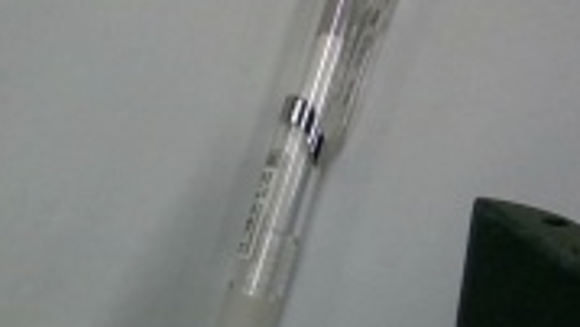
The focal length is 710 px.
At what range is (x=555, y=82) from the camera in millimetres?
171

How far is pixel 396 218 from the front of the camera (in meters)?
0.162

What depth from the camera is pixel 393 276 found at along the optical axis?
0.160m

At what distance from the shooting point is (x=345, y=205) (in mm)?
162

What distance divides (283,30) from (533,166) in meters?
0.063

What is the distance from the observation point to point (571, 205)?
0.546ft

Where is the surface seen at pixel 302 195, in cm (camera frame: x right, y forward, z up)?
(0.2, 15.7, -0.7)

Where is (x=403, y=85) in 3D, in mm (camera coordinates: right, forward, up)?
(24, 167, 17)

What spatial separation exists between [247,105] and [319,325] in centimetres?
5.2

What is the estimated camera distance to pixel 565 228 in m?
0.094

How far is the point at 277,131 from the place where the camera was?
0.162 metres

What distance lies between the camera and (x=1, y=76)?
15.8 cm

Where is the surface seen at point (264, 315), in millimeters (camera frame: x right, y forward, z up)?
(-6, 148, -32)

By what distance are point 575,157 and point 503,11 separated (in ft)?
0.119

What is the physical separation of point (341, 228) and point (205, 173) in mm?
33

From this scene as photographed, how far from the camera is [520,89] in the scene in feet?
0.556
